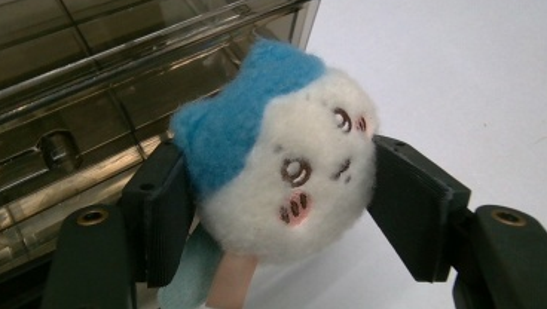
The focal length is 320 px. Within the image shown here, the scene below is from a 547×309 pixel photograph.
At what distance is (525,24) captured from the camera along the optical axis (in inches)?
11.80

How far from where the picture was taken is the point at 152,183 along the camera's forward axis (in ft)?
0.228

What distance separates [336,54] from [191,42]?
169 mm

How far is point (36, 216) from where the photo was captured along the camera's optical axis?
15.9 cm

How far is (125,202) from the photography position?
0.221ft

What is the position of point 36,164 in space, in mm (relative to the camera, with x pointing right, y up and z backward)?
(-74, -3, -97)

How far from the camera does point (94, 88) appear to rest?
0.096 meters

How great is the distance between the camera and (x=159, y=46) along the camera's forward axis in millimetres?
104

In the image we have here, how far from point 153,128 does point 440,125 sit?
0.644 ft

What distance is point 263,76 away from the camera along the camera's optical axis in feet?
0.260

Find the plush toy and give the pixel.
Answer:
(280,156)

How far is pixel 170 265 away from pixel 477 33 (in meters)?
0.320

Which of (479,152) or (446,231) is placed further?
(479,152)

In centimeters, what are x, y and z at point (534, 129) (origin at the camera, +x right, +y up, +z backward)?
(19.0, 1.8, -24.1)

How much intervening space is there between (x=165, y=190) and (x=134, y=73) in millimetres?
52

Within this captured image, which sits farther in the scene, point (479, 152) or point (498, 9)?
point (498, 9)

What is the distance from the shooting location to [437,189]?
7.3cm

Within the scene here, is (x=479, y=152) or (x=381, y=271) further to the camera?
(x=479, y=152)
